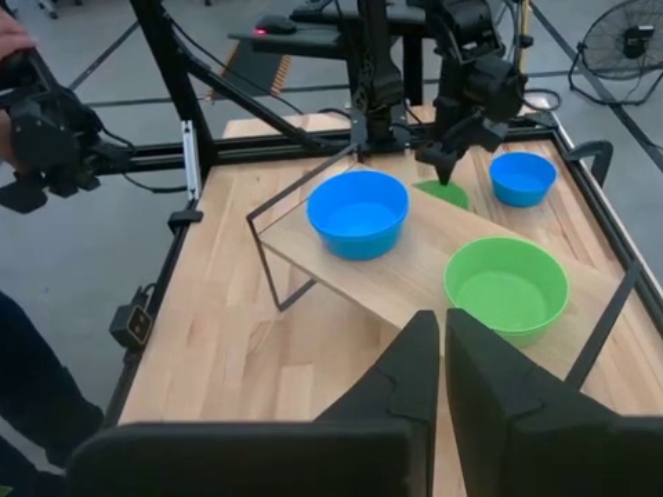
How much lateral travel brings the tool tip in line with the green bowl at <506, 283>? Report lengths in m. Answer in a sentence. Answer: To be in line with the green bowl at <506, 283>, the fingertips should slide 0.101 m right.
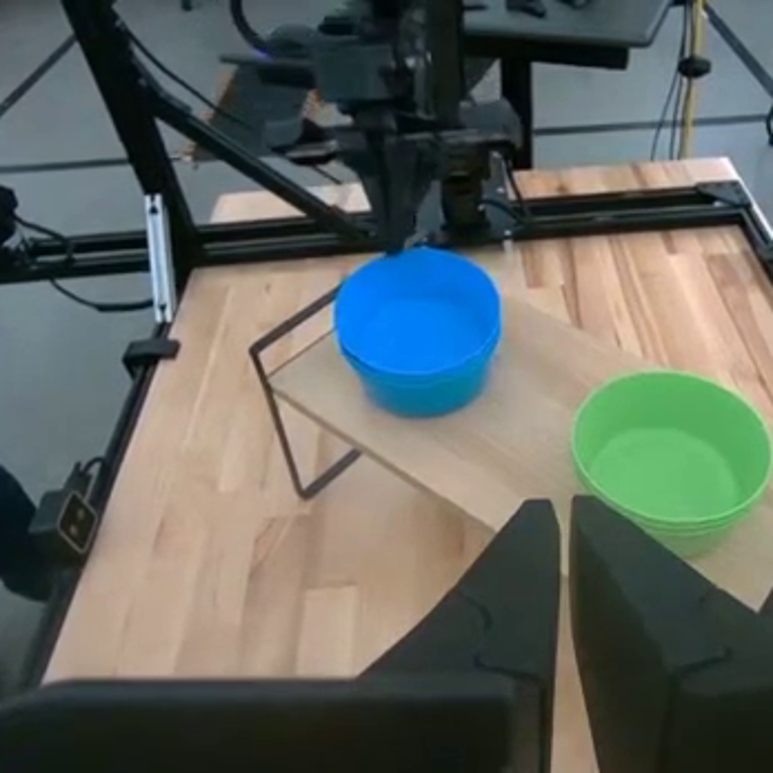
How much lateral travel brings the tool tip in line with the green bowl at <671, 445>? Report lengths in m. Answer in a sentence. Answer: To be in line with the green bowl at <671, 445>, the fingertips should slide 0.105 m right.
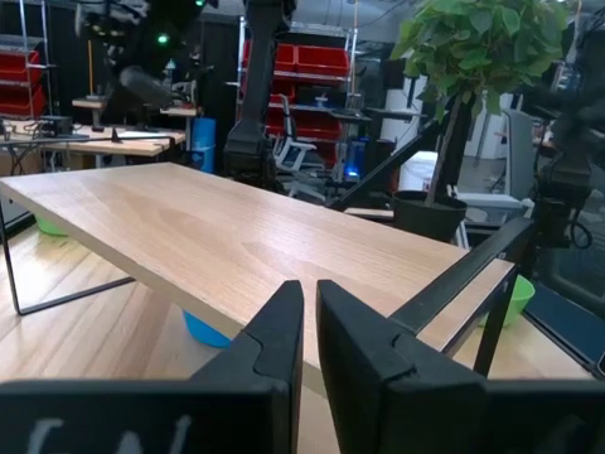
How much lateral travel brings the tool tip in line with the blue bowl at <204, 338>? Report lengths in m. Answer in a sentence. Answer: To be in line with the blue bowl at <204, 338>, the fingertips should slide 0.086 m left.
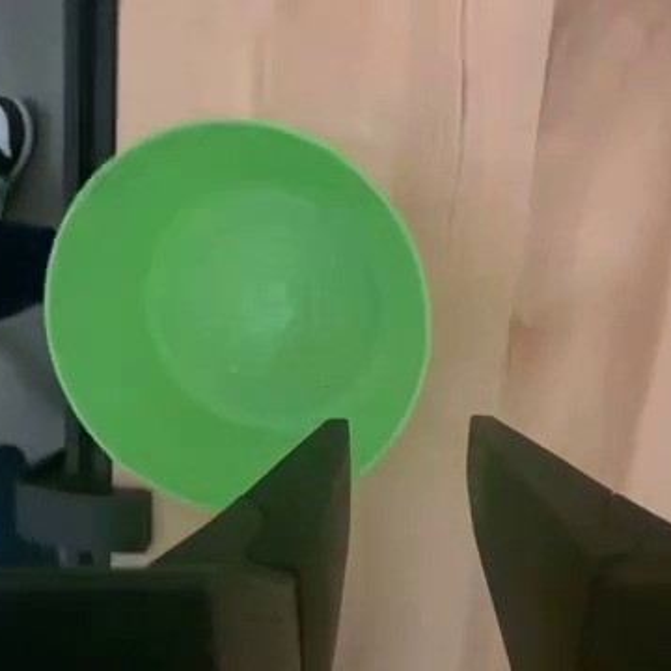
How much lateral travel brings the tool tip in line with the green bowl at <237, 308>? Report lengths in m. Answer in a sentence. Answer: To be in line with the green bowl at <237, 308>, the fingertips should slide 0.054 m left.
